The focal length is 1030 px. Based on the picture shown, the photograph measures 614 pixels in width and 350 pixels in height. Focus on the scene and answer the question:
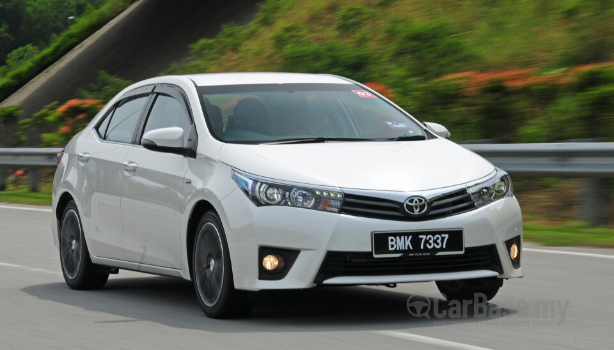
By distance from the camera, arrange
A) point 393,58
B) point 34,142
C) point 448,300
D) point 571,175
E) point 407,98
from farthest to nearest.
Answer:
1. point 34,142
2. point 393,58
3. point 407,98
4. point 571,175
5. point 448,300

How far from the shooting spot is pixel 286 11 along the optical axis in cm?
2942

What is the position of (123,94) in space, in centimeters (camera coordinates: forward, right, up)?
(823, -146, 64)

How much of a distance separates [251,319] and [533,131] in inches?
363

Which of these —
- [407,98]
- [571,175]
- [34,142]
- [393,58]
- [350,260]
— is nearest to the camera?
[350,260]

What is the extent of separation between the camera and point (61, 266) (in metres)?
9.20

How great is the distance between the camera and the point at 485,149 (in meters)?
11.7

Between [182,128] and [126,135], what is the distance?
1050 millimetres

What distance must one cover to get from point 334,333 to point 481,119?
387 inches

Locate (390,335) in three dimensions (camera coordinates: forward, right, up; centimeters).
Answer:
(549, 44, -85)

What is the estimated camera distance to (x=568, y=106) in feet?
45.6

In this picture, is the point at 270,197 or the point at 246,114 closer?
the point at 270,197

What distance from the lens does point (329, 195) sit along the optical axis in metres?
5.62

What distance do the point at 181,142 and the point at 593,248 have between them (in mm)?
4548

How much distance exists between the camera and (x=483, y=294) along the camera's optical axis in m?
6.59

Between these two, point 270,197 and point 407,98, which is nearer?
point 270,197

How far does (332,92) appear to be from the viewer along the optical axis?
7.33 m

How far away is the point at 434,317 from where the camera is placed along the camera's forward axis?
19.9ft

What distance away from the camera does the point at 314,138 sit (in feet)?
21.6

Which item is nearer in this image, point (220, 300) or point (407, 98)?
point (220, 300)

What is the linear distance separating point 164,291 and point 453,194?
2819mm

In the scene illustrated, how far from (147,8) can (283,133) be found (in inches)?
1230

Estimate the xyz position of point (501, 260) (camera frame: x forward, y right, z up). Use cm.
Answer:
(597, 112, -50)
